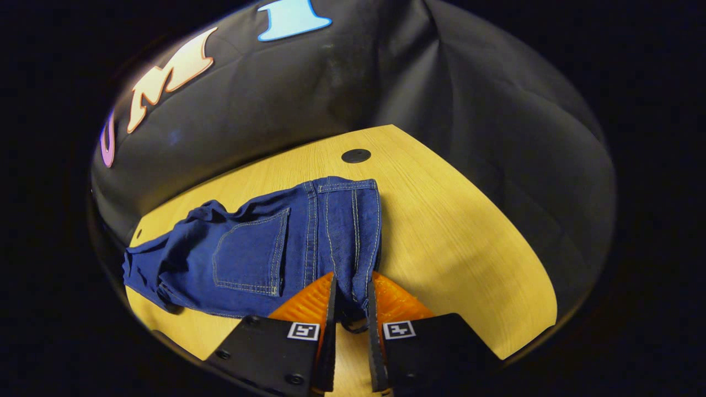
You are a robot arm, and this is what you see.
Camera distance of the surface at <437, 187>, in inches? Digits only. 9
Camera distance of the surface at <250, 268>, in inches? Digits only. 6
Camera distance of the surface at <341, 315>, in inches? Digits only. 4
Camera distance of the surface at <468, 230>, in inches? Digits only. 7
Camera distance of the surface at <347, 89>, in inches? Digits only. 13
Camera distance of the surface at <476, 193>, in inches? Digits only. 8
